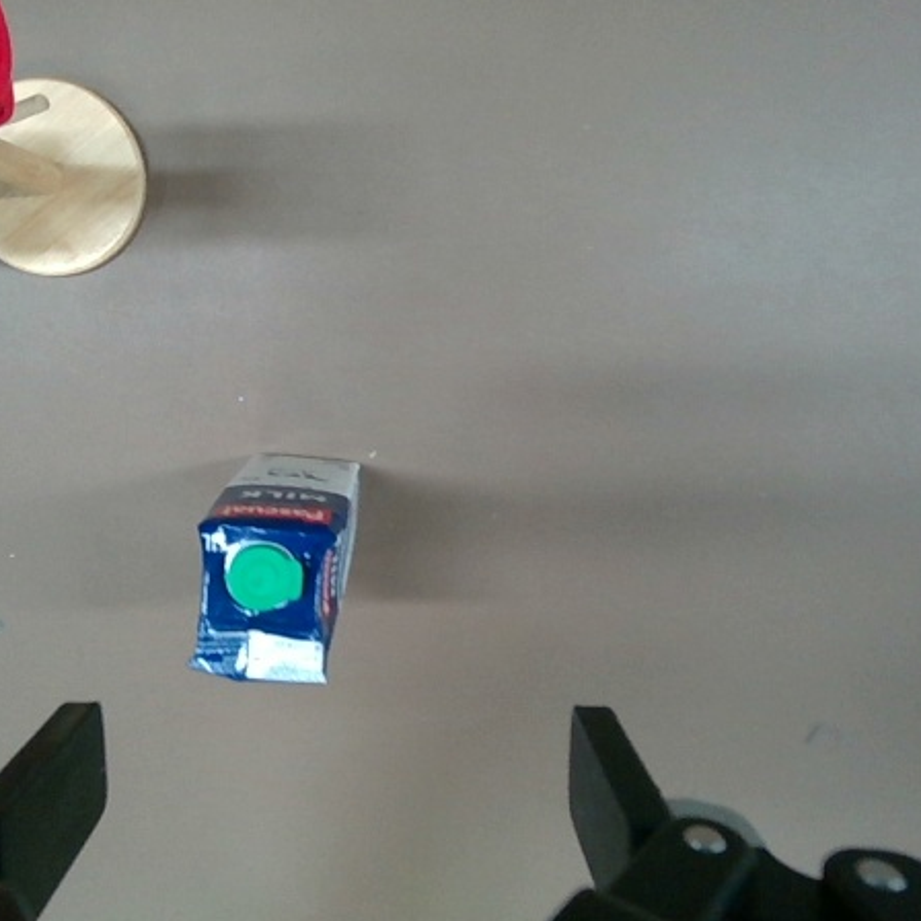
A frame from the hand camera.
**Compute the lateral displacement of the round green cap from the center of the fingertips.**
Left: 48 millimetres.

**The round green cap — how far ahead of the fingertips along the approach axis?**
Roughly 210 millimetres.

